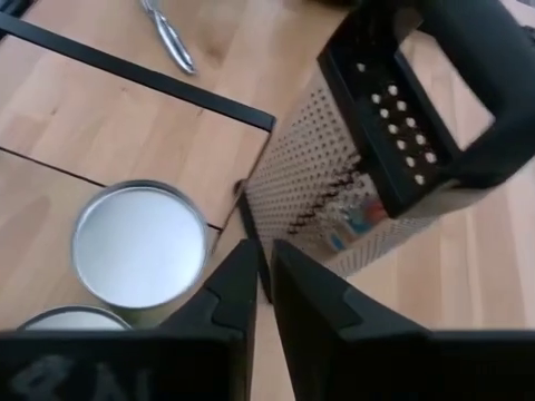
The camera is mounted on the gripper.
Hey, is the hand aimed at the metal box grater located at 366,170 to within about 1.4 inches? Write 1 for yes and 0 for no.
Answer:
0
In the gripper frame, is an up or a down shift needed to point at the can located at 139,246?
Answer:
down
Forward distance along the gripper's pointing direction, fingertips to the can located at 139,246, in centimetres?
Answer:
6.3 centimetres
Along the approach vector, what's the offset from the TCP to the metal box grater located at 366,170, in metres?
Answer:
0.091 metres
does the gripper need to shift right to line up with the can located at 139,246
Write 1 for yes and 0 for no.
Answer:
0
